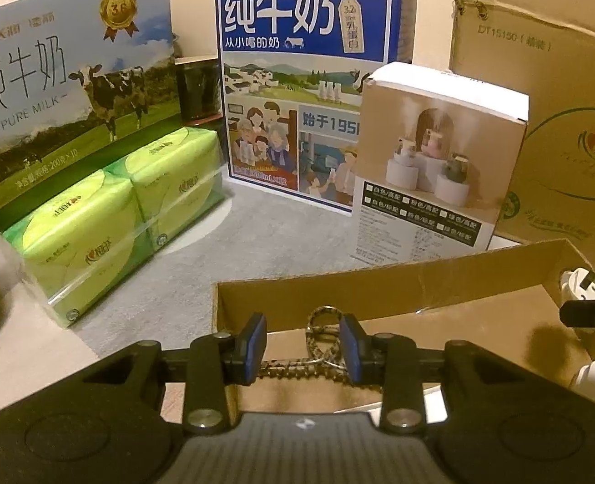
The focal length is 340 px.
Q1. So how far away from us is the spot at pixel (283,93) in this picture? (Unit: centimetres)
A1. 36.6

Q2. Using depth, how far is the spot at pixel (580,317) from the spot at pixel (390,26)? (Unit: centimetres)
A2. 29.2

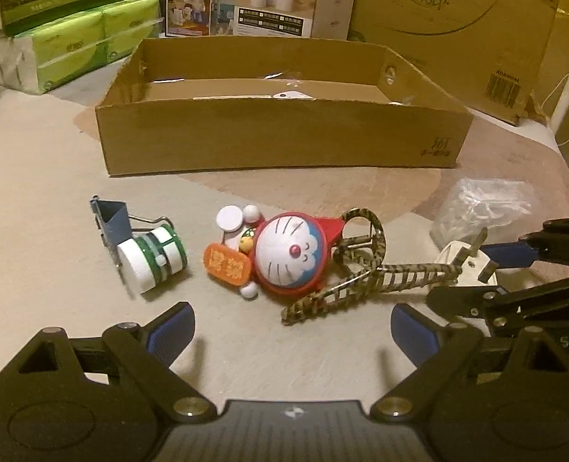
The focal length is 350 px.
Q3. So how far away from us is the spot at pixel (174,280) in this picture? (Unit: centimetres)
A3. 20.2

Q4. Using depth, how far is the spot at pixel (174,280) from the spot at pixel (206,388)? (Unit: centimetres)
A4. 7.2

